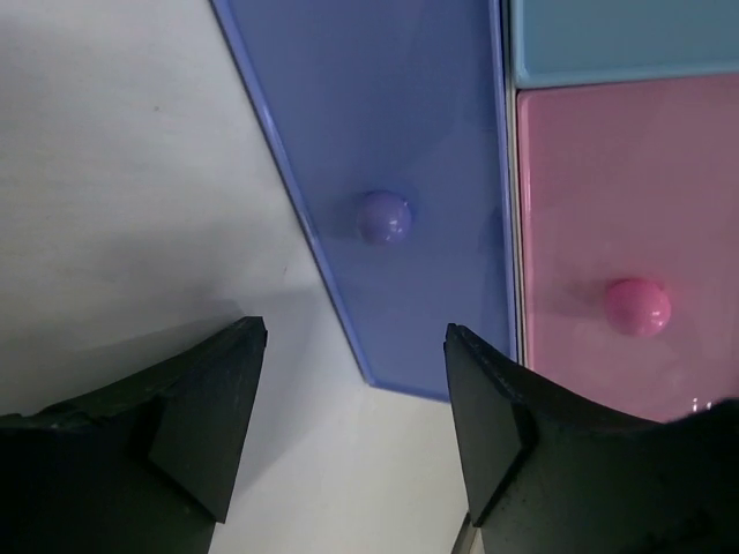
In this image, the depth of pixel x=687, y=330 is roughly 15.4 cm.
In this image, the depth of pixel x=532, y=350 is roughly 18.7 cm.
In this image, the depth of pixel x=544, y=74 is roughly 11.3 cm.
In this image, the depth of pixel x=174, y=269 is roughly 12.6 cm.
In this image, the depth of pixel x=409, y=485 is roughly 33.0 cm.
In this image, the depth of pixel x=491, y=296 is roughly 16.8 cm.
